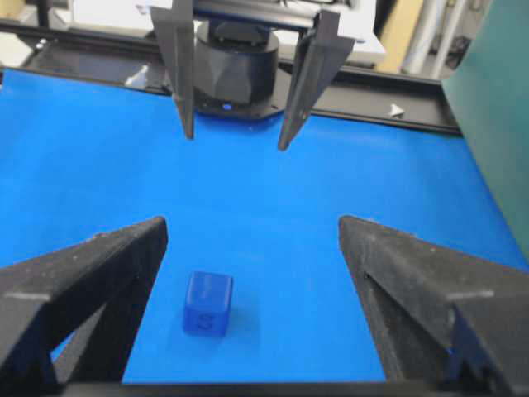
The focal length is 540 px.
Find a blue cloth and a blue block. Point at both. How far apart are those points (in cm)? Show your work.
Blue cloth: pixel (97, 157), depth ≈ 63.0 cm
Blue block: pixel (208, 298), depth ≈ 43.4 cm
Offset in the image plane ≈ 19.8 cm
Depth offset = 63.0 − 43.4 = 19.6 cm
Straight-line distance = √(offset in the image plane² + depth offset²) = √(19.8² + 19.6²) = 27.9 cm
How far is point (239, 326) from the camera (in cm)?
47.3
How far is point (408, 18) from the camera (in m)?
1.939
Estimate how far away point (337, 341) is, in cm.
47.7
